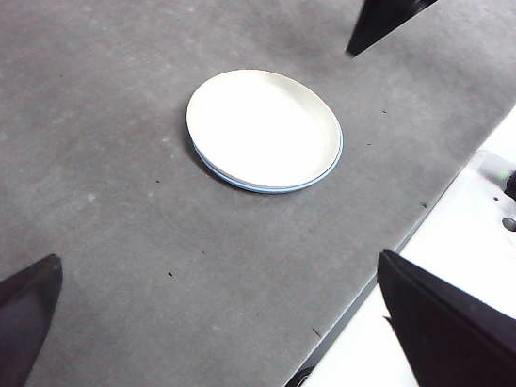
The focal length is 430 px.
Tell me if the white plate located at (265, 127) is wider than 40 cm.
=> No.
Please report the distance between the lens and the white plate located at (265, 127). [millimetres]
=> About 578 mm.
